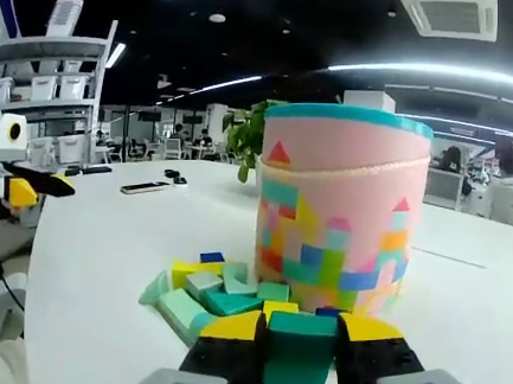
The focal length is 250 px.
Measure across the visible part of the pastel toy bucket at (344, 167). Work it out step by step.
Physical span ≈ 16.0 cm
Edge pixels: (261, 199), (416, 218)
Span in pixels = √((416 − 261)² + (218 − 199)²) = 156 px
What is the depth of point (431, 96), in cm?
458.1
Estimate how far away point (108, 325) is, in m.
0.16
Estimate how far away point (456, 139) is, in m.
4.88
